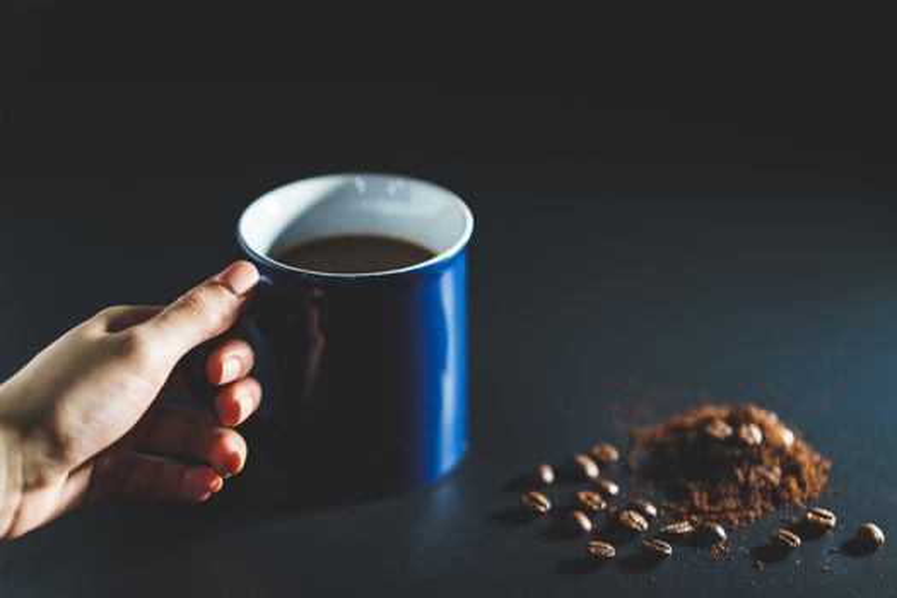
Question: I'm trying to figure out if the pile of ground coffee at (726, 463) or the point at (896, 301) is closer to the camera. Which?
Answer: the pile of ground coffee at (726, 463)

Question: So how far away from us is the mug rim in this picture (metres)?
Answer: about 0.646 m

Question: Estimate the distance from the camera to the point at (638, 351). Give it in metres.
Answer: about 0.783 m

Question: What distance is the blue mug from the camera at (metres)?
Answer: about 0.653 m

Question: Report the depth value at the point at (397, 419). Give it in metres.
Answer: about 0.674 m

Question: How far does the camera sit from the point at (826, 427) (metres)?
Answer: about 0.735 m

